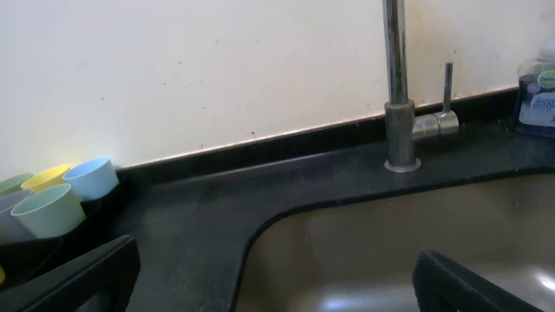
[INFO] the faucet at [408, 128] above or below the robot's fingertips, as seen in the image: above
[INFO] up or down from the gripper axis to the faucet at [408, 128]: down
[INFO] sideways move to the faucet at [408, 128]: right 165 mm
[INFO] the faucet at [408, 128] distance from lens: 365 mm
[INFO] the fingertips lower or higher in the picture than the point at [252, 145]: lower
